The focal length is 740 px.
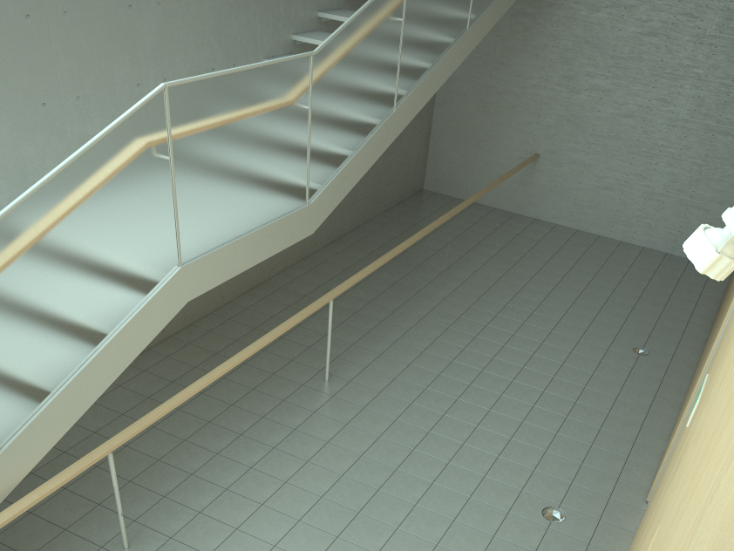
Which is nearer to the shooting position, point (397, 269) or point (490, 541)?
point (490, 541)

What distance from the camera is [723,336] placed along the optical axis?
3789 mm

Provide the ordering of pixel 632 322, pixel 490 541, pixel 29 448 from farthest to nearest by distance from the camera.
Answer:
pixel 632 322 > pixel 490 541 > pixel 29 448

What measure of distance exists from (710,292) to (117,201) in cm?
792

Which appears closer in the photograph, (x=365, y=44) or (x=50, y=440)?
(x=50, y=440)

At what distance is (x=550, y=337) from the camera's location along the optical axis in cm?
822

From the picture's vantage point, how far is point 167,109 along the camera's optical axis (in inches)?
180

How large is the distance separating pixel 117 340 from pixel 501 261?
6475mm

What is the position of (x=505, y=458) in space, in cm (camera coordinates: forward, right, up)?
(609, 117, -148)

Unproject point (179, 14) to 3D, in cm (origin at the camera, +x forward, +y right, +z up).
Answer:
(687, -149, 196)

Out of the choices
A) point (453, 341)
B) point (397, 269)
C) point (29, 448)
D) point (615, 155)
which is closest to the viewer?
point (29, 448)

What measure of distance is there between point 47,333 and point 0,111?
2077 mm

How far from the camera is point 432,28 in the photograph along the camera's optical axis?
24.6 feet

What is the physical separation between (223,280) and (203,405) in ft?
5.13

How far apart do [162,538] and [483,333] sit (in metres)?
4.40

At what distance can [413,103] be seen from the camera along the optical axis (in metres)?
7.47

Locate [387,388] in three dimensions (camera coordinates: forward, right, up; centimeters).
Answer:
(696, 19, -102)

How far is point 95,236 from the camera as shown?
13.9 ft

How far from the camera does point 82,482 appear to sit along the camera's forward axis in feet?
17.6

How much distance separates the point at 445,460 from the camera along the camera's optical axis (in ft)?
19.6

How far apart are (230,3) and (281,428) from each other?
3681mm

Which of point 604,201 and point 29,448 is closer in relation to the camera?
point 29,448

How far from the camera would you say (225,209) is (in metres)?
5.24
